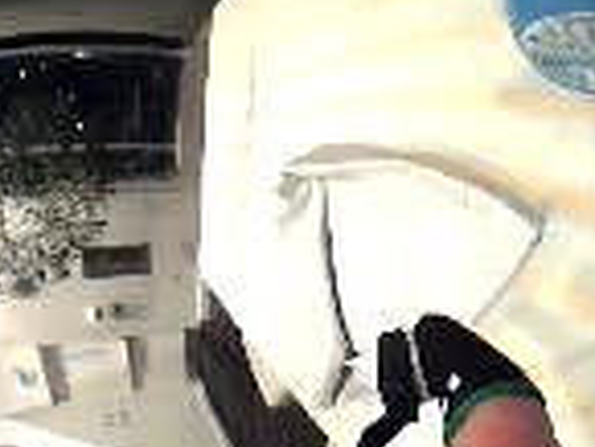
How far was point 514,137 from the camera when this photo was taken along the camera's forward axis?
223 mm

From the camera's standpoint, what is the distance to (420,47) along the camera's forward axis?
300mm

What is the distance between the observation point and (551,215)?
0.20 metres

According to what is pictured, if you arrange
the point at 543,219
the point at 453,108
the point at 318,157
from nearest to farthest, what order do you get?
the point at 543,219 < the point at 453,108 < the point at 318,157

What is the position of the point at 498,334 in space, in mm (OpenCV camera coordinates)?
(168, 84, 226)

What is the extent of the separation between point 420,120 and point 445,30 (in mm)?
94

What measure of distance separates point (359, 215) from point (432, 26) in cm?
21.3

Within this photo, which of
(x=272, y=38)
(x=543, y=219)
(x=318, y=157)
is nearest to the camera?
(x=543, y=219)

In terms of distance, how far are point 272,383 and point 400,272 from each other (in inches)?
48.04

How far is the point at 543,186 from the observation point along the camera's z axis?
203 millimetres

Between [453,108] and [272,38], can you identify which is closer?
[453,108]

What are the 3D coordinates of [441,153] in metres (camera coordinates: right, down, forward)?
(0.133, -0.068, 0.286)

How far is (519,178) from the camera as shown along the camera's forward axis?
0.22 metres

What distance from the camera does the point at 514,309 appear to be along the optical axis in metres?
0.22

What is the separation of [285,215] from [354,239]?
12.8 centimetres

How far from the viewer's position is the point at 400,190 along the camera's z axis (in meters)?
0.30

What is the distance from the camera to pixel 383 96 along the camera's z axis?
0.35 meters

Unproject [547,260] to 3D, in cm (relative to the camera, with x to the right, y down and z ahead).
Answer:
(18.5, 1.9, 19.9)

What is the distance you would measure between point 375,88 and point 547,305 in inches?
11.18

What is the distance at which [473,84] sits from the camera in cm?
25.3

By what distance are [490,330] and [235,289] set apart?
0.61 metres

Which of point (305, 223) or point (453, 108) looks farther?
point (305, 223)

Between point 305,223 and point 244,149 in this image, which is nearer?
point 305,223
